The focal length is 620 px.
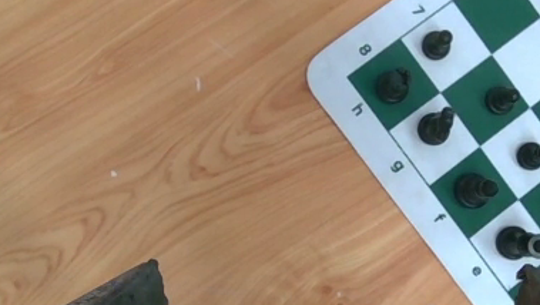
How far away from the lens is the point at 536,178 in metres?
0.332

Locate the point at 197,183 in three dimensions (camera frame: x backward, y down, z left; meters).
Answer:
(-0.334, 0.017, 0.037)

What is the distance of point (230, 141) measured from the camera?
1.101 feet

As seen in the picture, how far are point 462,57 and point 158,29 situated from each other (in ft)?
0.541

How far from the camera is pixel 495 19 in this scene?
0.341 m

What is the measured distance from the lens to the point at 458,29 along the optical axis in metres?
0.340

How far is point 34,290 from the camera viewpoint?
0.328 meters

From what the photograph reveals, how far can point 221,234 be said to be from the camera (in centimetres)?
33.1

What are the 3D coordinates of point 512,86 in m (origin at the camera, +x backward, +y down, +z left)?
(-0.337, -0.037, -0.136)

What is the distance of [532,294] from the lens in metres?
0.131

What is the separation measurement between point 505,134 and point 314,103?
108 millimetres

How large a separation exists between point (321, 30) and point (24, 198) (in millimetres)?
178

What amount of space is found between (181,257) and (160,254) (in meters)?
0.011

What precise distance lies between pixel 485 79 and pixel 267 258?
15.6 centimetres

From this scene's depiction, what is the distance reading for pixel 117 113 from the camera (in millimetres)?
337

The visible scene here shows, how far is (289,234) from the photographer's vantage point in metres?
0.331

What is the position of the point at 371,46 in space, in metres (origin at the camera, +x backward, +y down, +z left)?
(-0.339, -0.058, -0.056)

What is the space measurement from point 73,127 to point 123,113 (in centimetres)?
2.6
